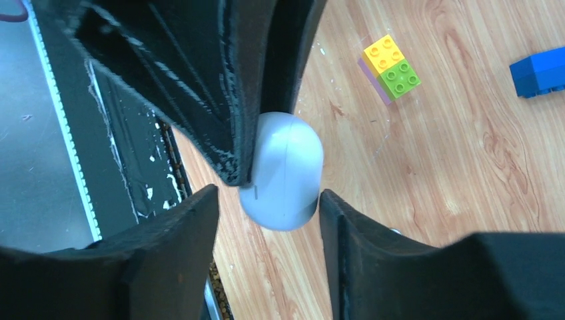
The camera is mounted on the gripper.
(1) If you had to move the yellow brick near 383,55 by hand to line it up with the gripper, which sideways direction in the image would you move it? Answer in JSON.
Solution: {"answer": "left"}
(2) State whether the green-and-yellow toy brick near 399,79 appears to the right or left of the fingertips in the image. Answer in JSON.
Solution: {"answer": "right"}
(3) Can you tell me whether moving the gripper 8cm forward would bring its fingertips beyond the green-and-yellow toy brick near 399,79? Answer in JSON.
Solution: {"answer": false}
